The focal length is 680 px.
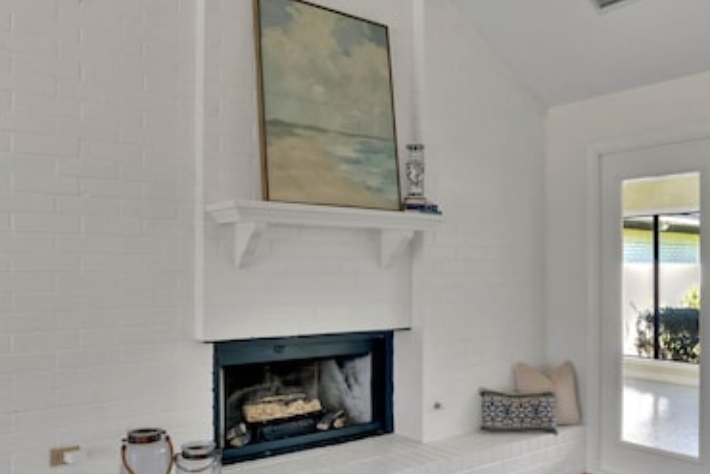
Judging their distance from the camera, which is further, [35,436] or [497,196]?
[497,196]

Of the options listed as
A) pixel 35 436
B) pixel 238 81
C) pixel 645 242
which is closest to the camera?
pixel 35 436

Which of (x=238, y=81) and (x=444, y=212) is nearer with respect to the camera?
(x=238, y=81)

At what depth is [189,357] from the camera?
127 inches

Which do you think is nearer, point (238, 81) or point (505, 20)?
point (238, 81)

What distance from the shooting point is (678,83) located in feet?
12.8

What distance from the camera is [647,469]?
3943mm

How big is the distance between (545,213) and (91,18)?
9.83 ft

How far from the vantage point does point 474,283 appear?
13.7ft

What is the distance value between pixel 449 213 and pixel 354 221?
2.84 feet

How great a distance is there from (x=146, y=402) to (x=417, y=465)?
1390 mm

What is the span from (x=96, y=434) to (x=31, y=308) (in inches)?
24.3

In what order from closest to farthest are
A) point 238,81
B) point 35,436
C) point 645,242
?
point 35,436, point 238,81, point 645,242

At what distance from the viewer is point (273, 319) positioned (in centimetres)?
347

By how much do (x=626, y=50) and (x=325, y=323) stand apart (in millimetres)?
2296

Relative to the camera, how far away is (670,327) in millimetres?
3897

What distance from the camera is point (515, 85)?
4477 mm

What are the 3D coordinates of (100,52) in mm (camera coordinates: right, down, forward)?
(-1106, -797, 3075)

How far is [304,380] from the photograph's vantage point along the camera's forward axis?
154 inches

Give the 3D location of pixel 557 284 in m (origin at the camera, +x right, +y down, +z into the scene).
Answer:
(1.37, 0.33, 4.51)

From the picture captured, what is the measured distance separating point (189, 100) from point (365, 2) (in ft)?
4.07

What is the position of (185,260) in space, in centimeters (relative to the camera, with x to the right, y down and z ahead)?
(-80, 11, 324)

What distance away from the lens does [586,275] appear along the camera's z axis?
431cm
